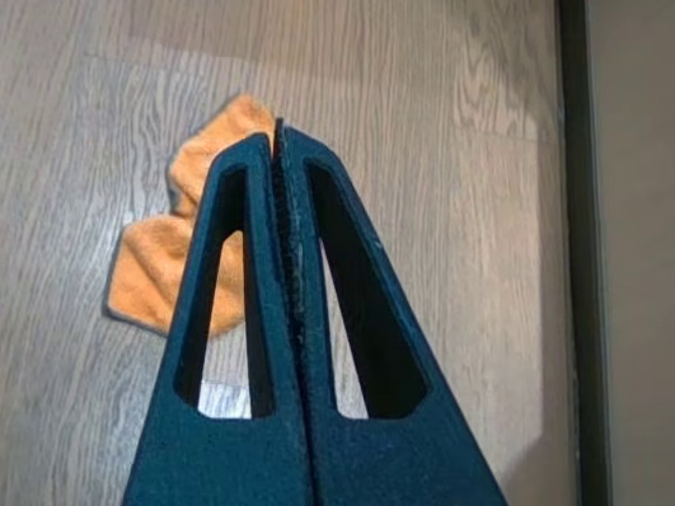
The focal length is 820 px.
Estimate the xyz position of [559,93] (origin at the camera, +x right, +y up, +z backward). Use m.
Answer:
(0.240, 0.180, -0.936)

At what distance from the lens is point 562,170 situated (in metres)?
0.908

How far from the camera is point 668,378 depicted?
703mm

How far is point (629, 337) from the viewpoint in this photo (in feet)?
2.487

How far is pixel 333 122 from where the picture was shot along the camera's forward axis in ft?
2.755

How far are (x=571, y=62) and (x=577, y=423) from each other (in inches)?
14.98

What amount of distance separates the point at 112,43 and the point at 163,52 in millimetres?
53

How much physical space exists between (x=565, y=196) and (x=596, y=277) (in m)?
0.113

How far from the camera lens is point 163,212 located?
75.2 centimetres

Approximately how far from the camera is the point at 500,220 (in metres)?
0.882

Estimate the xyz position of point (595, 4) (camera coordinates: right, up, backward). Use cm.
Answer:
(26.5, 26.4, -88.3)

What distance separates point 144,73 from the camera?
789mm

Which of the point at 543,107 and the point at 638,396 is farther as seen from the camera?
the point at 543,107

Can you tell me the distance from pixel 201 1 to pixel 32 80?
20.3 centimetres

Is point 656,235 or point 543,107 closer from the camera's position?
point 656,235

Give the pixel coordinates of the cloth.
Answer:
(173, 240)

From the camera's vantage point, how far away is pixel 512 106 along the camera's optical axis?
933mm
